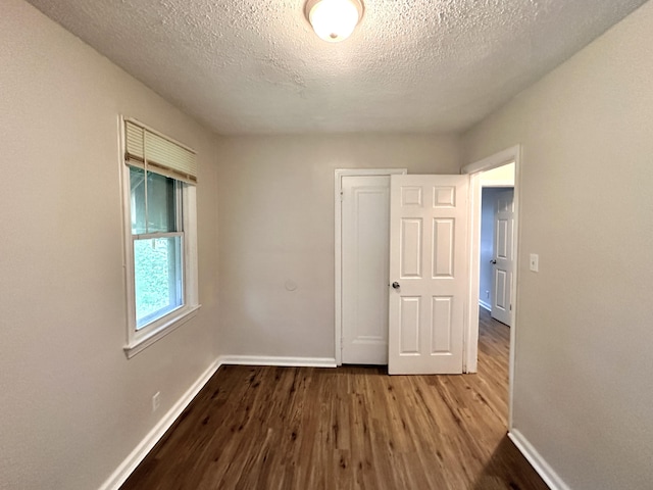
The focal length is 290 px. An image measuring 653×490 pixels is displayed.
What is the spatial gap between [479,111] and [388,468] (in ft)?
8.46

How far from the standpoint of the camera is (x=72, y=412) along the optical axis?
1.38 m

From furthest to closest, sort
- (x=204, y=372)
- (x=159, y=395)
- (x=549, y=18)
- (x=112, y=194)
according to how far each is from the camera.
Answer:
(x=204, y=372) → (x=159, y=395) → (x=112, y=194) → (x=549, y=18)

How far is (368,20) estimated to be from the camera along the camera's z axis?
4.10 feet

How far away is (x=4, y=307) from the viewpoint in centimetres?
109

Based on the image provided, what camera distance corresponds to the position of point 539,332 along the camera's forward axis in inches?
69.7

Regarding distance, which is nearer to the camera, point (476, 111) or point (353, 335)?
point (476, 111)

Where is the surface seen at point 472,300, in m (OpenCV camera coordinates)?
(1.42, 0.54, 2.81)

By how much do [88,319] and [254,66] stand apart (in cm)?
158

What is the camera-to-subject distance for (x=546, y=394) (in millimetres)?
1705

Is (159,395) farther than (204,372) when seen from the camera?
No

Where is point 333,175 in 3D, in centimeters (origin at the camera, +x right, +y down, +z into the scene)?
(7, -70, 292)

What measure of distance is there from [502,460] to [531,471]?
0.15 meters

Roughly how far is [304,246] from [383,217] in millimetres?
853

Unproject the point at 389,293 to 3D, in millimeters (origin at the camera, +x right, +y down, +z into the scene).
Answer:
(617, 477, 2848)

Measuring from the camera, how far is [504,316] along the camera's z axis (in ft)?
14.3

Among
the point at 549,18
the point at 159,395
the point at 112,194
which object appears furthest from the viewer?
the point at 159,395

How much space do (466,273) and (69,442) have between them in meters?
3.00

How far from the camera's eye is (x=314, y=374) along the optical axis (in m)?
2.87

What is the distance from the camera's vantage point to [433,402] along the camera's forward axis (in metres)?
2.40

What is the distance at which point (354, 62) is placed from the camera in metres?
1.58

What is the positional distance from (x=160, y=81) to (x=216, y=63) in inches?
18.5

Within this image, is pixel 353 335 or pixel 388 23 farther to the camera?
pixel 353 335
